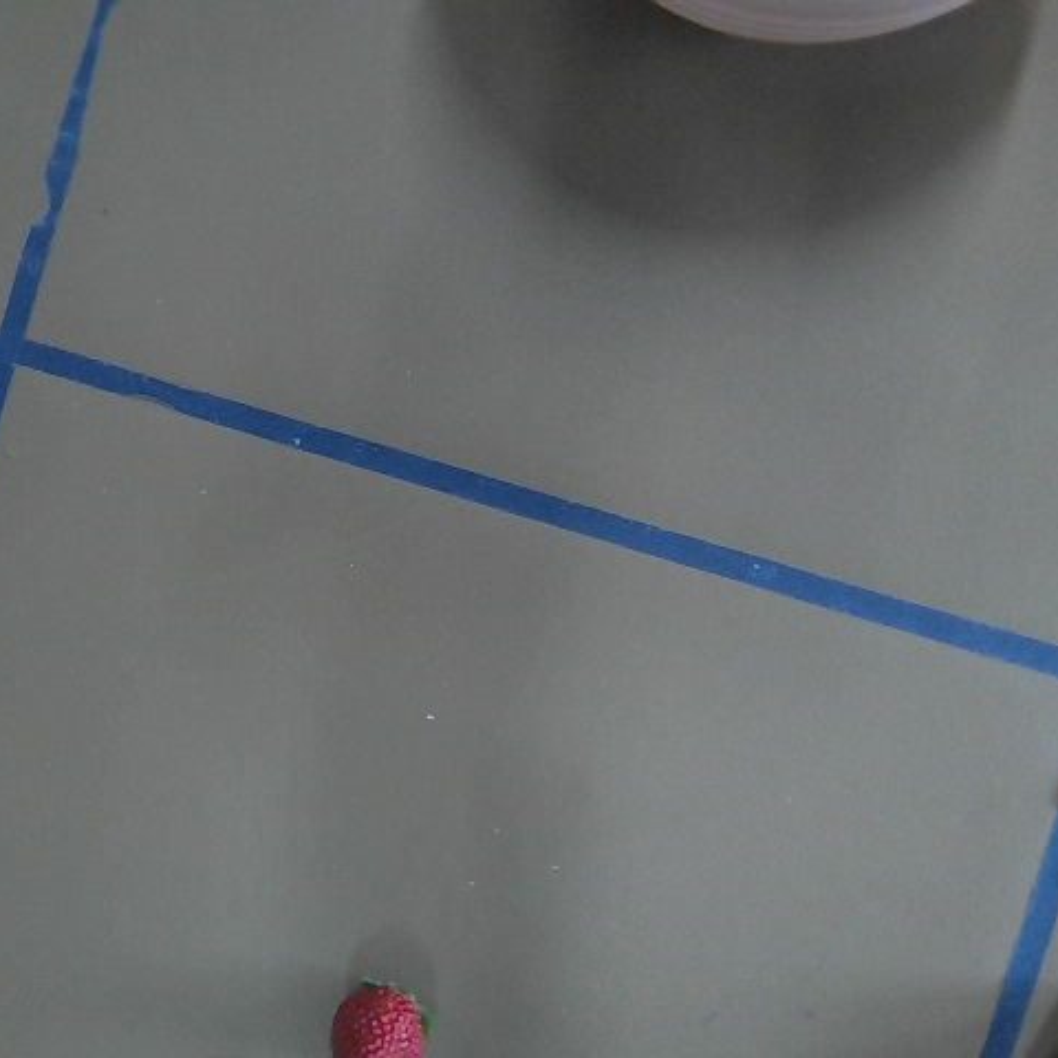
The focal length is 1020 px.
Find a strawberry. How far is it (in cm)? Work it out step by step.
Pixel: (378, 1023)
Edge pixels: (333, 1019), (426, 1019)
Size in the image = 426 - 333 = 93 px
Actual size ≈ 3.1 cm
Depth = focal length * actual size / size in the image = 1020 * 3.1 / 93 = 34.0 cm
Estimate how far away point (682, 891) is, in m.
0.345
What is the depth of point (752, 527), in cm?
34.4
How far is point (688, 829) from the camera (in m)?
0.345
